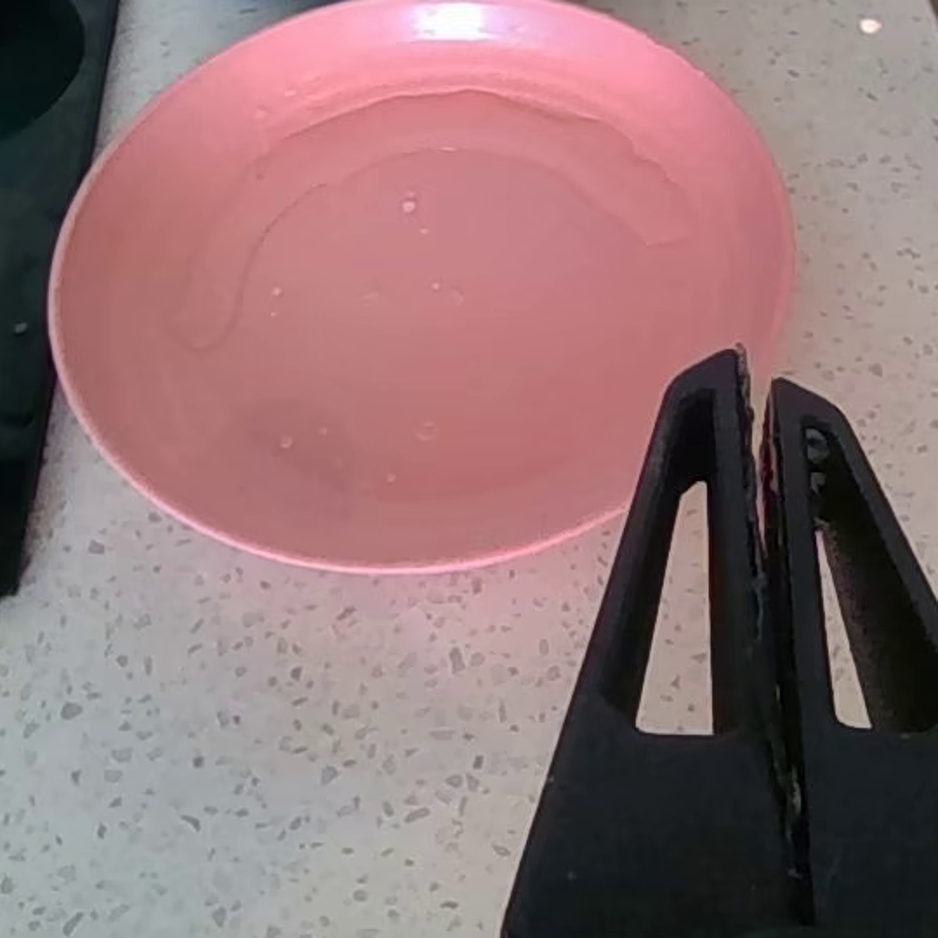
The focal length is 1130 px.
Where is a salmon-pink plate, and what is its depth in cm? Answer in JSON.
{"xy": [428, 228], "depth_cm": 34.2}
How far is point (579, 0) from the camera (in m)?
0.40
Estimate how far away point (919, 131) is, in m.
0.36
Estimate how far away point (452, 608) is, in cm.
28.1
